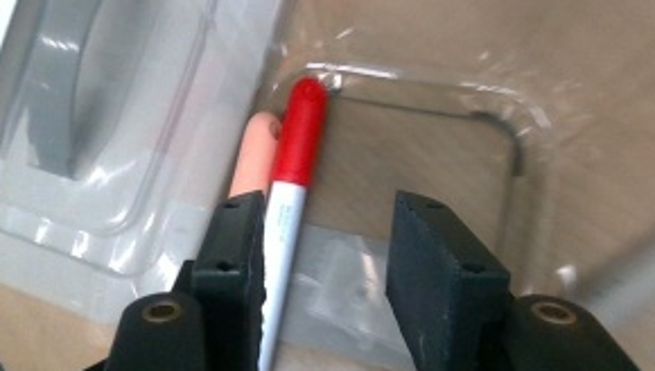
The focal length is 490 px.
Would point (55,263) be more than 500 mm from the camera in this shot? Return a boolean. False
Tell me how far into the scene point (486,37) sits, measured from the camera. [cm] 22.7 cm
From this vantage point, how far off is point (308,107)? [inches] 8.3 in
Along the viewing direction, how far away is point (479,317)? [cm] 7.5 cm
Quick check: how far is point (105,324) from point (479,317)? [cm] 19.3 cm
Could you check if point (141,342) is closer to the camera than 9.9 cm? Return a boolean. True
